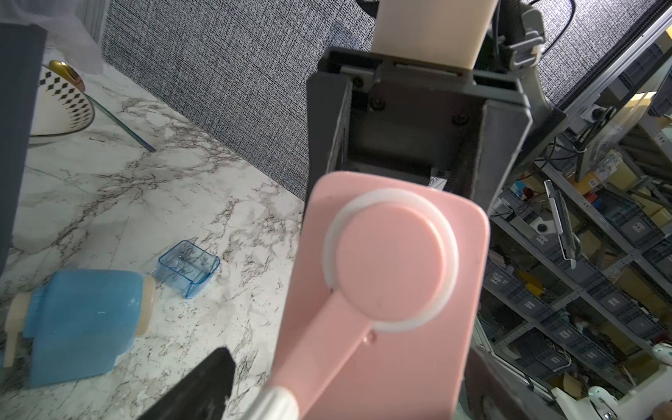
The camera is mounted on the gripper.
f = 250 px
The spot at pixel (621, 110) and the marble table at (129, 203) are 80.4 cm apart.
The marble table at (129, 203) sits 36.0 cm from the camera.
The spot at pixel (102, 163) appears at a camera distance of 37.9 cm.
